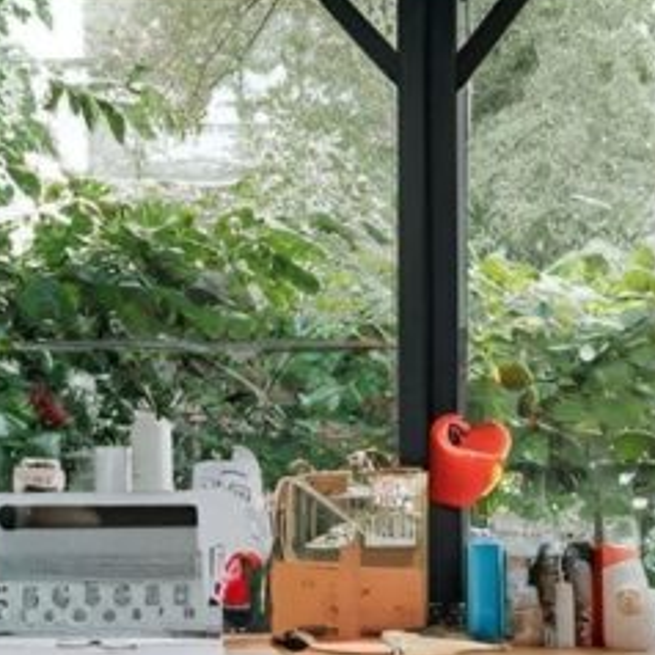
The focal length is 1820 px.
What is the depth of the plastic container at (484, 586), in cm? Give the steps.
Edges: (487, 530), (486, 643)
Physical size ≈ 24.6 cm
Apparent size = sqrt((487 - 486)^2 + (643 - 530)^2) = 113 px
Depth = focal length * physical size / apparent size = 1820 * 24.6 / 113 = 396.2 cm
